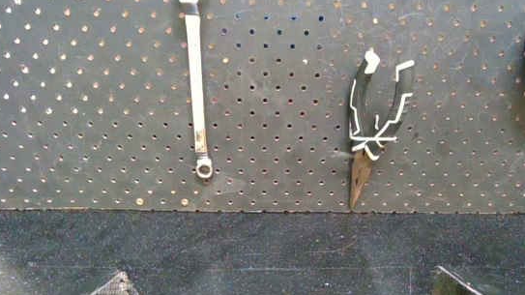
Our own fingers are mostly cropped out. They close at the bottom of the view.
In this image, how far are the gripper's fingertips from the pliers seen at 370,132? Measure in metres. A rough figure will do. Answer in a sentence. The distance separating the pliers seen at 370,132 from the fingertips is 0.27 metres.
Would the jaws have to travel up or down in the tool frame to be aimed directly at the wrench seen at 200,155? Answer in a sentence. In the gripper's frame, pointing straight at the wrench seen at 200,155 requires the gripper to move down.
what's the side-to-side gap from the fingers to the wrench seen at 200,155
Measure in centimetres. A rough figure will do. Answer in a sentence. For the fingers to line up with the wrench seen at 200,155, the hand should shift 9 centimetres left.
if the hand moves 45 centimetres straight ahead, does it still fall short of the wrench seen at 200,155 no
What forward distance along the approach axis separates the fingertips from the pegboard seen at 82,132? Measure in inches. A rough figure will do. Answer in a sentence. Looking down the gripper's axis, the fingertips are behind the pegboard seen at 82,132 by 9 inches.
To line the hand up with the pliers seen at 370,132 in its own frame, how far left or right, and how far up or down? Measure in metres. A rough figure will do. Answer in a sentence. In the gripper's own frame, pointing the fingers straight at the pliers seen at 370,132 calls for a shift of 0.09 metres right and 0.04 metres down.
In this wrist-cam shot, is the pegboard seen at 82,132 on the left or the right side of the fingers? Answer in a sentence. To grasp the pegboard seen at 82,132, the jaws have to slide left.
